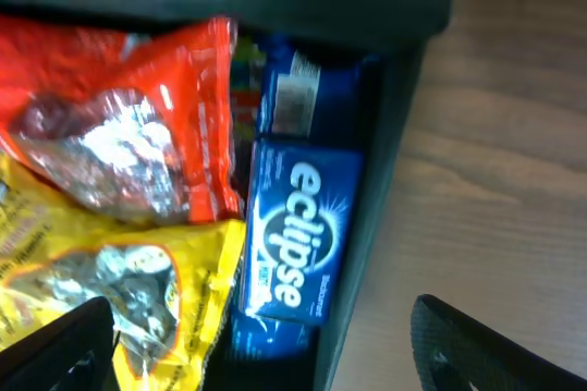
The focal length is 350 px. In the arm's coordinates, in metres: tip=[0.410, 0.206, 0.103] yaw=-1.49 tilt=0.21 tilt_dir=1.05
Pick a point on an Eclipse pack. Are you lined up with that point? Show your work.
Eclipse pack: pixel (300, 235)
Where the gripper would land: (278, 247)
Offset right in the image ≈ 0.009 m
Offset up in the image ≈ 0.006 m
Image right, in the arm's axes = (cos(yaw), sin(yaw)) = (cos(-1.49), sin(-1.49)) = (0.081, -0.997)
Image up, in the arm's axes = (-sin(yaw), cos(yaw)) = (0.997, 0.081)
Move = offset right × image right + offset up × image up = 0.009 × (0.081, -0.997) + 0.006 × (0.997, 0.081) = (0.007, -0.008) m
Goal = tip + move = (0.410, 0.206) + (0.007, -0.008) = (0.417, 0.198) m
Length of the move = √(0.007² + (-0.008)²) = 0.011 m
Lined up (within 0.02 m)? 0.011 < 0.02, so yes
